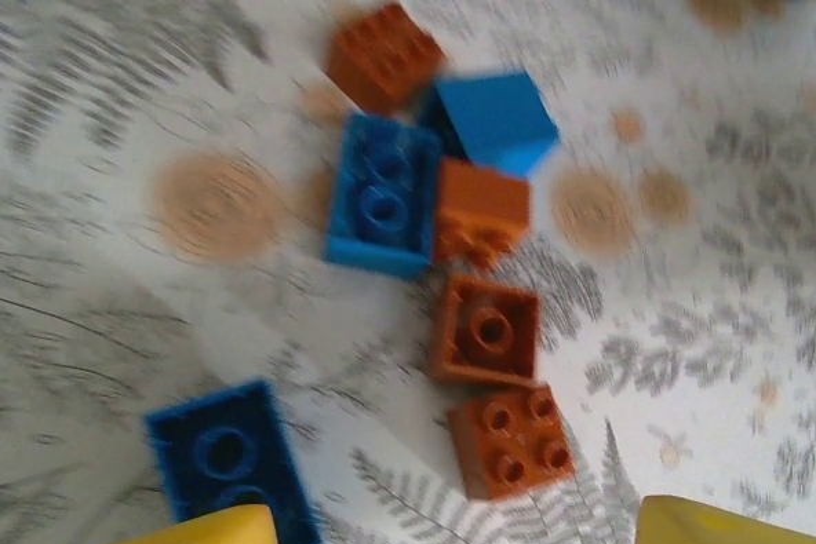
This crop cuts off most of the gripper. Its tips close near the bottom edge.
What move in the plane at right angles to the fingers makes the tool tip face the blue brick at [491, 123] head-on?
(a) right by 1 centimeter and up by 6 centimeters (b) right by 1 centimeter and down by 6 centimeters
a
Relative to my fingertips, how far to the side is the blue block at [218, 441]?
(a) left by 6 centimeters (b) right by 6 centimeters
a
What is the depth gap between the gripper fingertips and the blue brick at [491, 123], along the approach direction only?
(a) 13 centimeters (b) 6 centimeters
a
